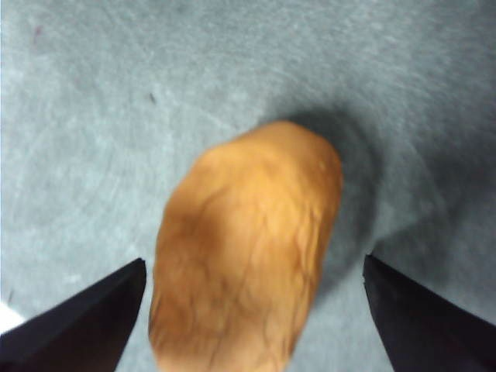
(1) How close are the fingertips to the tan potato, distance-wise? Roughly is fine.
Solution: approx. 4 centimetres
